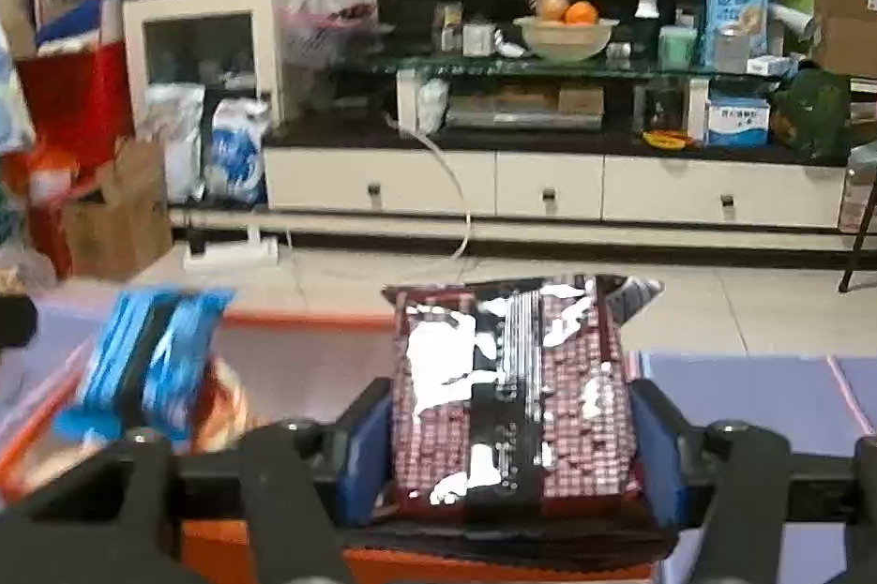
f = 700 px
(1) Taking the red checkered packet as the reference, is the orange-rimmed box at x=352, y=347 farther or closer from the camera's point of view?
Solution: farther
(2) The gripper's maximum opening is 1 in. Is the red checkered packet too wide to go between the fingers? Yes or no?
Solution: yes
(3) The red checkered packet is where the orange-rimmed box at x=352, y=347 has to end up. Which way does it move, left or right?
Solution: right
